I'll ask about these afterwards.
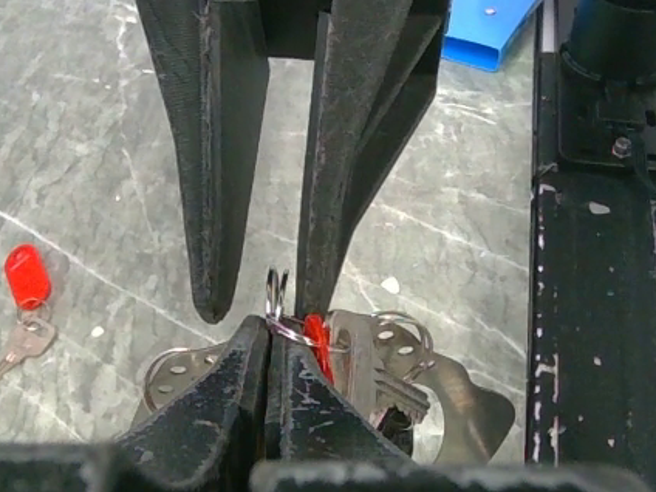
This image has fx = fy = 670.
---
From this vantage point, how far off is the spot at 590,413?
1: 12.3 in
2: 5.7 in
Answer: 1
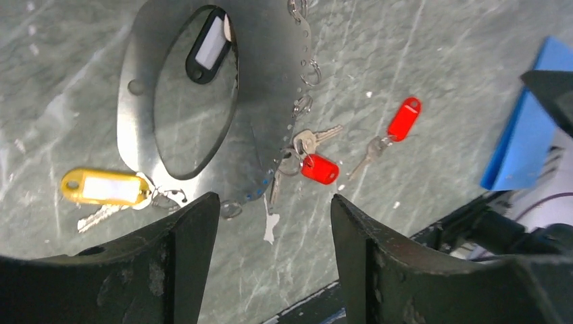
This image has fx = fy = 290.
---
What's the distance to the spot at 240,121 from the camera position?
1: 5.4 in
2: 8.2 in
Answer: 2
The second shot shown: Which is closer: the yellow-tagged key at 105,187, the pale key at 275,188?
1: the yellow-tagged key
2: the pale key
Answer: 1
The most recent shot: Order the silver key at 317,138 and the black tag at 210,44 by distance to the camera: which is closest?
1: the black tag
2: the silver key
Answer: 1
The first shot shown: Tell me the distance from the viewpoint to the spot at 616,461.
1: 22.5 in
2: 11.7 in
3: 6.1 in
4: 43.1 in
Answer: 2
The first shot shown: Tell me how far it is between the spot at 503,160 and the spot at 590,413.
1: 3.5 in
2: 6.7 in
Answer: 2
